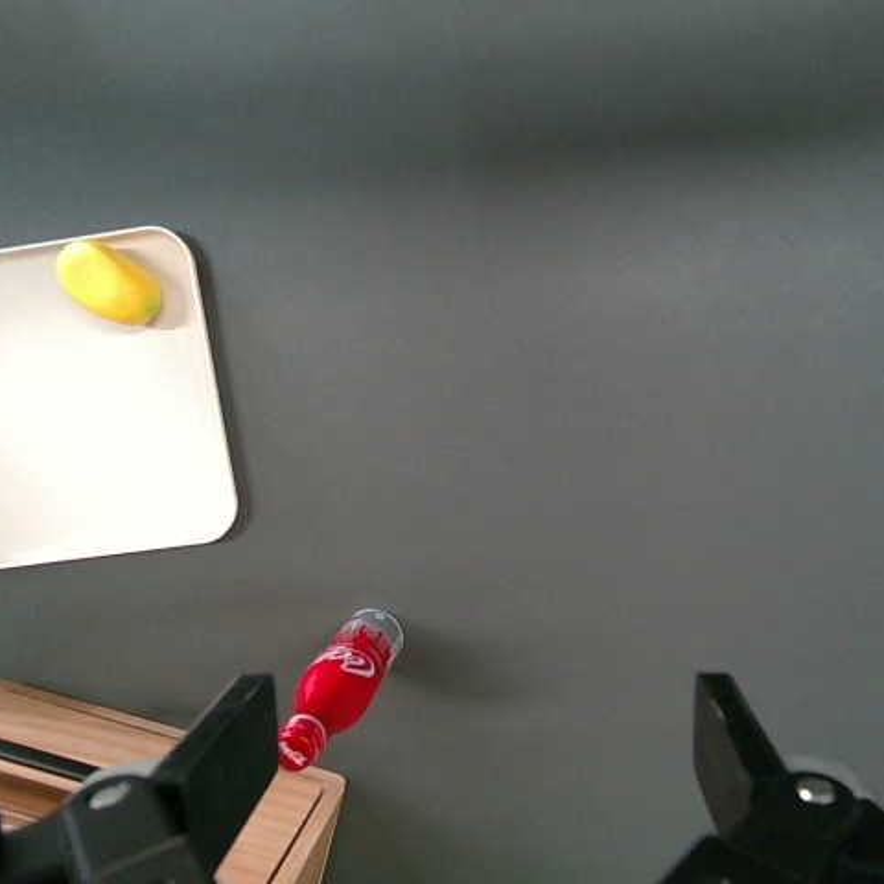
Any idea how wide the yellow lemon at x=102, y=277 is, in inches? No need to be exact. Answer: 2 inches.
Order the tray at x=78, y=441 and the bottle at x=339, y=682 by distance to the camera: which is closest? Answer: The bottle.
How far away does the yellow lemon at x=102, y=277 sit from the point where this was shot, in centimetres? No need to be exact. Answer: 55 centimetres.
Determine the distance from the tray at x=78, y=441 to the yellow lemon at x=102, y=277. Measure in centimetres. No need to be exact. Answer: 15 centimetres.
